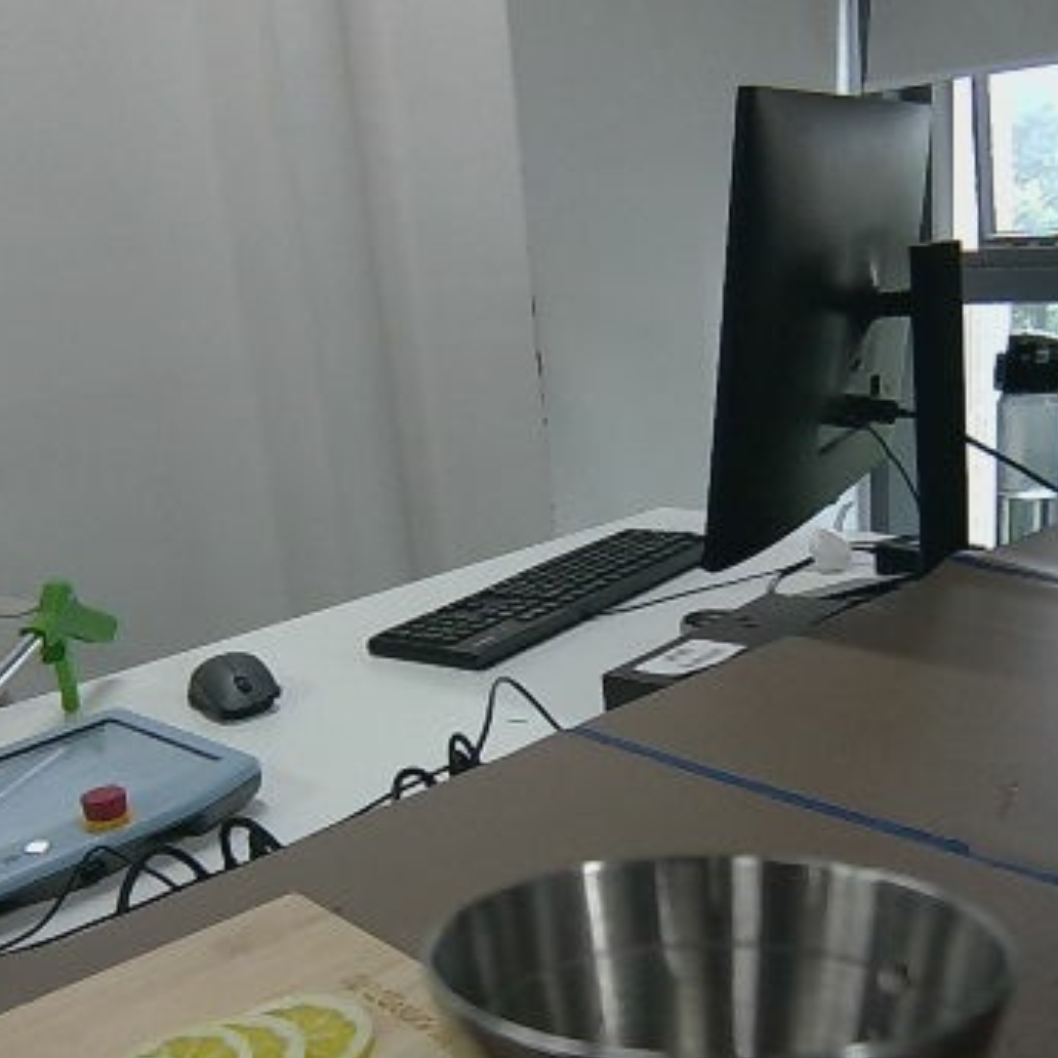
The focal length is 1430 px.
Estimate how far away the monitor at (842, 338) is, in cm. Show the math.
Physical size ≈ 30.8 cm
Edge pixels: (831, 499), (860, 100)
Apparent size = √((860 - 831)² + (499 - 100)²) = 400 px
Depth = focal length × physical size / apparent size = 1430 × 30.8 / 400 = 110.1 cm
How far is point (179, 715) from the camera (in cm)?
123.8
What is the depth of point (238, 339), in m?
2.746
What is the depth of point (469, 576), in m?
1.595
